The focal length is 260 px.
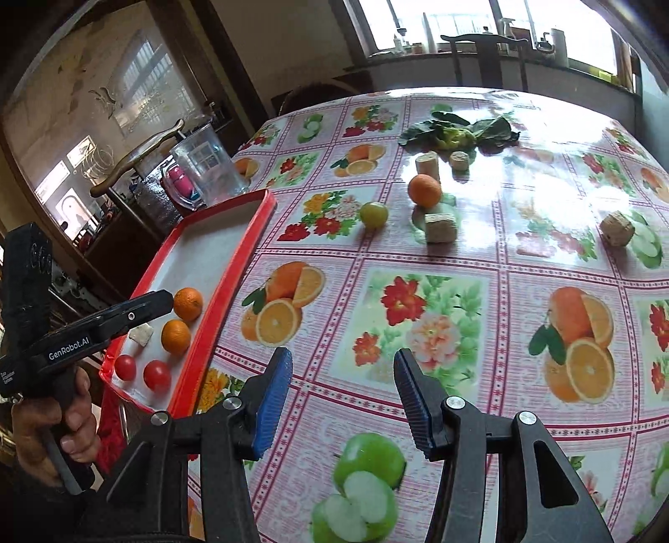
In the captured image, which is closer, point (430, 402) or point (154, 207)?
point (430, 402)

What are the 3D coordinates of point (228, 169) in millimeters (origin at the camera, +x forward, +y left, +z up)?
(358, 181, 191)

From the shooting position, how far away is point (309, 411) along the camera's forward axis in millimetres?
157

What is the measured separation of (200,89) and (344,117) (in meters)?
1.50

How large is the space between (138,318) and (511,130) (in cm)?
49.3

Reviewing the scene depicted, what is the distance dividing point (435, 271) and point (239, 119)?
5.712 feet

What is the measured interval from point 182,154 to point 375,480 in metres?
0.46

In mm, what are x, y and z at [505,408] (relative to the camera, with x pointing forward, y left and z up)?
(117, -97, -72)

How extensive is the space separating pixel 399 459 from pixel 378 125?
0.45 meters

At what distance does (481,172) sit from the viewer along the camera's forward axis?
249mm

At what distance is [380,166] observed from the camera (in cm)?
31.6

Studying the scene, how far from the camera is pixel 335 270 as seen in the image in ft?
0.75

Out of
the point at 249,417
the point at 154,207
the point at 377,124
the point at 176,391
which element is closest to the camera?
the point at 249,417

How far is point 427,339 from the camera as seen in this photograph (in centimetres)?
16.2

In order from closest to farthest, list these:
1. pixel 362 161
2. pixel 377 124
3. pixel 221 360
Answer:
pixel 221 360
pixel 362 161
pixel 377 124

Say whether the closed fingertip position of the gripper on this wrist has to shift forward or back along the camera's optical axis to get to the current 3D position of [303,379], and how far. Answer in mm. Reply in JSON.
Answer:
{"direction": "forward", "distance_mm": 42}

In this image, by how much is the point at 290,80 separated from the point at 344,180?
1696 millimetres

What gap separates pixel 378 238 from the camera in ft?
0.77

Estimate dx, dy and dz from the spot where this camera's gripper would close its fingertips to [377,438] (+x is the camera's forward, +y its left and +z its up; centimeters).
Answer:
(0.4, -2.1, -5.4)

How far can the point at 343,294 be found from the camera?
0.21 meters

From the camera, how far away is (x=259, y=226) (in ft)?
0.94

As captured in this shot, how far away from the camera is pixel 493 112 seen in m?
0.30

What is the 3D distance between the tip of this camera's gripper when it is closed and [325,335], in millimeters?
61

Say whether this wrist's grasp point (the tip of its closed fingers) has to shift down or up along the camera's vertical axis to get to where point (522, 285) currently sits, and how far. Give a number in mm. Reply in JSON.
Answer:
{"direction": "up", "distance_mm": 38}

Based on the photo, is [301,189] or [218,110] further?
[218,110]

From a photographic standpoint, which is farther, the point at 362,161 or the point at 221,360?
the point at 362,161

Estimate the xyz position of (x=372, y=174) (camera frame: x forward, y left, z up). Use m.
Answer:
(0.308, -0.041, 0.145)
